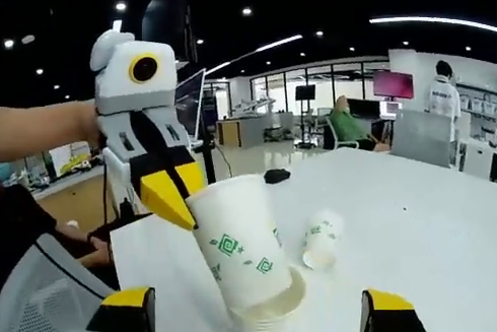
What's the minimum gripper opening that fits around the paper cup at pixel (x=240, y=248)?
about 0.054 metres
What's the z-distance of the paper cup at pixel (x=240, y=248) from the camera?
about 0.136 metres
